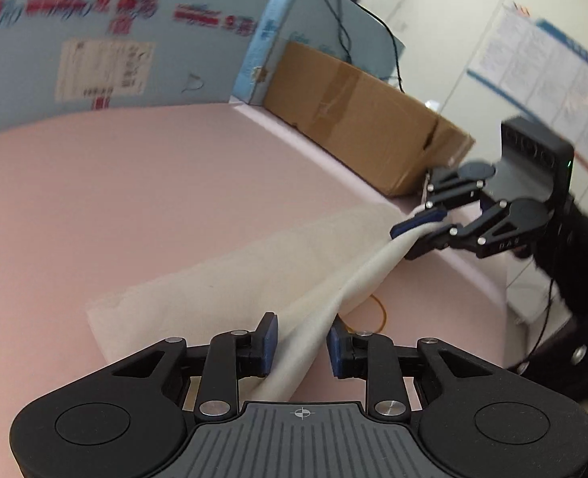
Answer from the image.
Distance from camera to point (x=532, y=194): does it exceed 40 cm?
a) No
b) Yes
a
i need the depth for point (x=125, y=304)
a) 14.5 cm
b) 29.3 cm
a
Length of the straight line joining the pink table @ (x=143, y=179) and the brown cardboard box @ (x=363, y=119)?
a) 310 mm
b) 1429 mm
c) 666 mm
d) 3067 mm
a
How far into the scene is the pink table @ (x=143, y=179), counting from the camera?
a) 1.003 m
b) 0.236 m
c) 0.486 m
b
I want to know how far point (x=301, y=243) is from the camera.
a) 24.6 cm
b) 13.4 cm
a
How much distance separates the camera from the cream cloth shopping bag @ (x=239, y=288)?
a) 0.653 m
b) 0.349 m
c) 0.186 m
c
